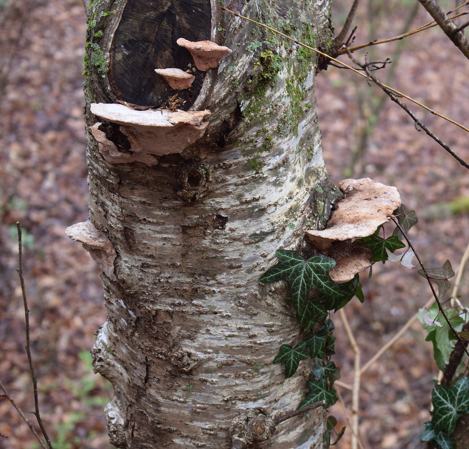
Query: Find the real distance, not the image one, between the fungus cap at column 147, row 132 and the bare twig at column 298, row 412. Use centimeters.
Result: 29.6
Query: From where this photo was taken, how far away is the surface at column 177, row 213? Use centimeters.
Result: 50.2
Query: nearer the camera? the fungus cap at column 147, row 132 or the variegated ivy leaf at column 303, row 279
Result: fungus cap
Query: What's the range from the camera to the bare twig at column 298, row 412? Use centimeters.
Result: 55.2
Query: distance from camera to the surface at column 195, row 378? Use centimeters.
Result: 53.6
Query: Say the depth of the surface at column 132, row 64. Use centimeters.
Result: 47.8
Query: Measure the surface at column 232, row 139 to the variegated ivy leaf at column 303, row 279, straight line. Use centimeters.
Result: 14.1
